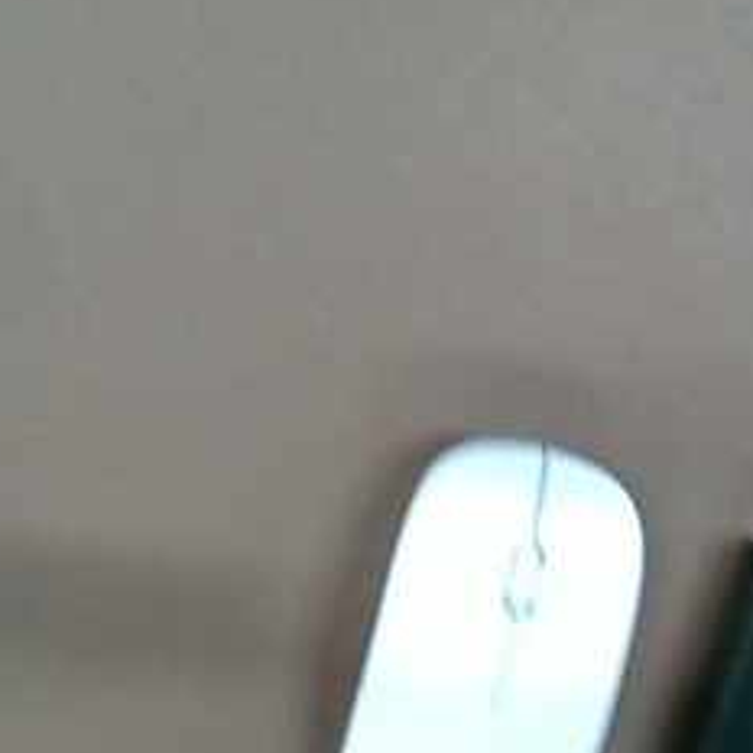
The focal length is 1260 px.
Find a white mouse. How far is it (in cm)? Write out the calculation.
Pixel: (485, 709)
Endpoints: (370, 642), (612, 705)
Size in the image = √((612 − 370)² + (705 − 642)²) = 250 px
Actual size ≈ 5.7 cm
Distance = focal length × actual size ÷ size in the image = 1260 × 5.7 ÷ 250 = 28.7 cm
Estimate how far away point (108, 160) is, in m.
0.26
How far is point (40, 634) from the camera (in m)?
0.28
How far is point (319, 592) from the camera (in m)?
0.29
